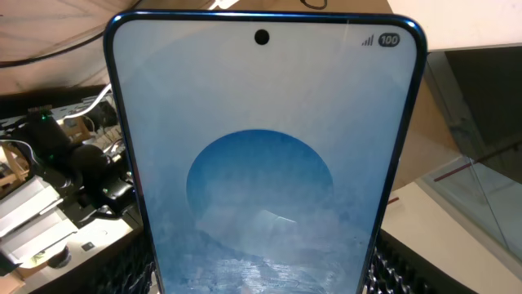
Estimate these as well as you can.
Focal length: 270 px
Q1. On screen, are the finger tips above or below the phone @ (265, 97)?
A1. below

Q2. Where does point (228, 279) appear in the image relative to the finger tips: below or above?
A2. below

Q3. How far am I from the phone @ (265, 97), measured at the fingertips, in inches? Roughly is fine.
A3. 2 inches

